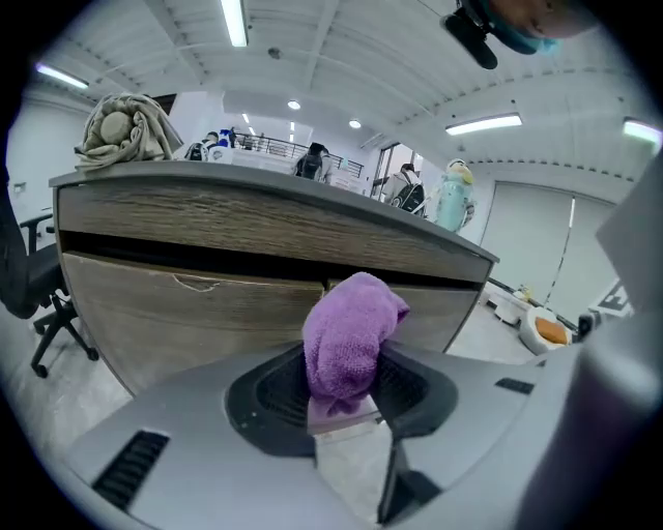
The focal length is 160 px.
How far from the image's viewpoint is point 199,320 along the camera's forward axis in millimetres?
126

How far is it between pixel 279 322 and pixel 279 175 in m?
0.140

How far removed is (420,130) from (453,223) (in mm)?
3431

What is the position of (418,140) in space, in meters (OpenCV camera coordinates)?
(1.745, -2.630, 2.555)

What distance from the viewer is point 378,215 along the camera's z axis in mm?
140

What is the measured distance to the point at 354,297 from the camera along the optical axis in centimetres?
8.0

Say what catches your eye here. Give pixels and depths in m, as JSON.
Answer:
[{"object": "wood-grain cabinet doors", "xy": [197, 311], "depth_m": 0.123}, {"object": "cloth", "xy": [352, 339], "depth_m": 0.068}]

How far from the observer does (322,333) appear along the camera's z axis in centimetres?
7.3

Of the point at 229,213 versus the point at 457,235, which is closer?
the point at 229,213

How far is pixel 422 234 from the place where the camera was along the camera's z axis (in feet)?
0.549

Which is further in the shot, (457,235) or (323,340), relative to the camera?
(457,235)

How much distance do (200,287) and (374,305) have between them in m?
0.150

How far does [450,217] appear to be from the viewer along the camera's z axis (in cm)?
32.2

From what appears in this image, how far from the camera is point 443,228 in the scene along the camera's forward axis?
170mm

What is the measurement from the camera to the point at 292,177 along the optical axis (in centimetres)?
10.7

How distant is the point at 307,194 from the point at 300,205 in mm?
11

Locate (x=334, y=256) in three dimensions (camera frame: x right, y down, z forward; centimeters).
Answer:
(-0.1, -0.8, 14.4)

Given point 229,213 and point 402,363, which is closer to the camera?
point 402,363
